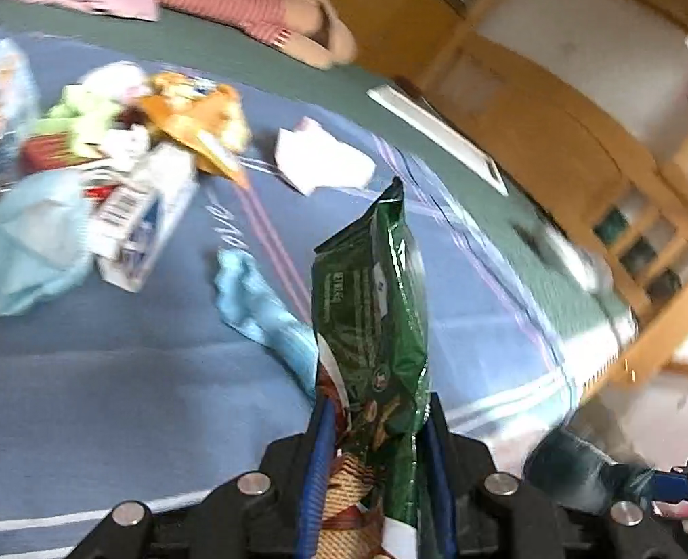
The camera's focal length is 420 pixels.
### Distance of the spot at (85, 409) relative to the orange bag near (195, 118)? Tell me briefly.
218 millimeters or so.

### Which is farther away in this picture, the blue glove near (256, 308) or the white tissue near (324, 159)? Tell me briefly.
Farther: the white tissue

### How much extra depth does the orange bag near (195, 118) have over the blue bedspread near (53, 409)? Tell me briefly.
Looks like 134 millimeters.

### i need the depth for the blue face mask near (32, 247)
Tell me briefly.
Estimated at 156 millimeters.

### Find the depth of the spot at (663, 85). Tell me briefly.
1063 millimeters, roughly.

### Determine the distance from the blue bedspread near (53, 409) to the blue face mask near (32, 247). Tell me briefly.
Best guess: 75 millimeters.

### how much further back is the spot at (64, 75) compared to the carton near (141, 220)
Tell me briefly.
Around 130 millimeters, I think.

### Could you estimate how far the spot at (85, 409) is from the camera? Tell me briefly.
Roughly 161 millimeters.

